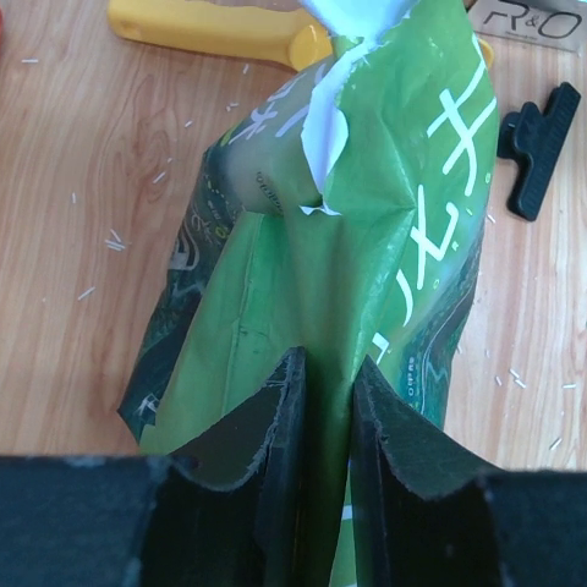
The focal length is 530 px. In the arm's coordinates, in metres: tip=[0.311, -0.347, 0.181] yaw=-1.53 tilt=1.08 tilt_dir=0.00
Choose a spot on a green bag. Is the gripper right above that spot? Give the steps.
Green bag: pixel (327, 257)
Going straight down, the gripper lands at: (325, 360)
Offset right in the picture: about -0.002 m
Offset up in the picture: about 0.025 m
Picture right, in the arm's axes = (cos(yaw), sin(yaw)) = (cos(-1.53), sin(-1.53)) = (0.041, -0.999)
Picture up, in the arm's axes = (-sin(yaw), cos(yaw)) = (0.999, 0.041)
Move = offset right * picture right + offset up * picture up = -0.002 * (0.041, -0.999) + 0.025 * (0.999, 0.041) = (0.025, 0.003) m
Goal = tip + move = (0.311, -0.347) + (0.025, 0.003) = (0.336, -0.344) m
Length of the move = sqrt(0.025^2 + 0.003^2) = 0.025 m
Lined up (within 0.02 m)? 0.025 >= 0.02, so no
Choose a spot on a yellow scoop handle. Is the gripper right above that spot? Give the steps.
Yellow scoop handle: pixel (236, 31)
Going straight down, the gripper lands at: (325, 360)
Offset right in the picture: about -0.045 m
Offset up in the picture: about 0.201 m
Picture right, in the arm's axes = (cos(yaw), sin(yaw)) = (cos(-1.53), sin(-1.53)) = (0.041, -0.999)
Picture up, in the arm's axes = (-sin(yaw), cos(yaw)) = (0.999, 0.041)
Move = offset right * picture right + offset up * picture up = -0.045 * (0.041, -0.999) + 0.201 * (0.999, 0.041) = (0.199, 0.053) m
Goal = tip + move = (0.311, -0.347) + (0.199, 0.053) = (0.510, -0.294) m
Length of the move = sqrt(0.199^2 + 0.053^2) = 0.206 m
Lined up (within 0.02 m)? 0.206 >= 0.02, so no
